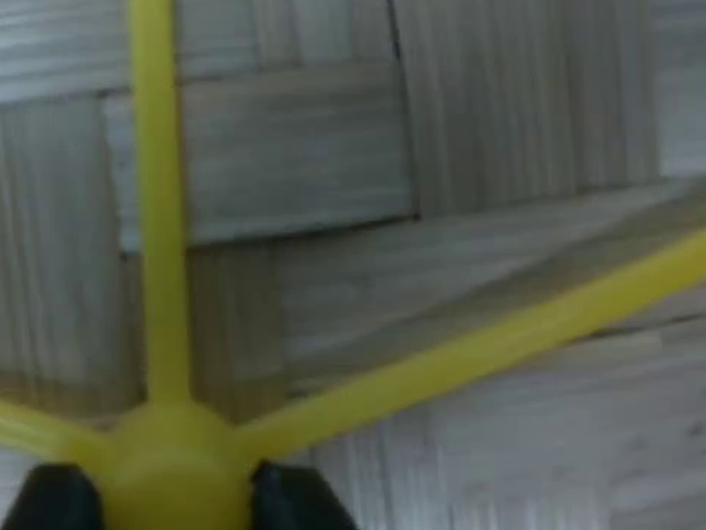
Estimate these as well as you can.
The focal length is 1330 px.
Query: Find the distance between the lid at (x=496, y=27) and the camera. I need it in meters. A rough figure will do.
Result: 0.13
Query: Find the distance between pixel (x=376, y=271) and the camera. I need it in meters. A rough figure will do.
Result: 0.13
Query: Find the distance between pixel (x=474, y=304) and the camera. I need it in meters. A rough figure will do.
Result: 0.14
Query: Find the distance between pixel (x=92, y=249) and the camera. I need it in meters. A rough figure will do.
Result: 0.13
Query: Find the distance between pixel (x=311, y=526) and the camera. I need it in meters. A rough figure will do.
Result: 0.10
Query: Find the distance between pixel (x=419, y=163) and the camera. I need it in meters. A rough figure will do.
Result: 0.13
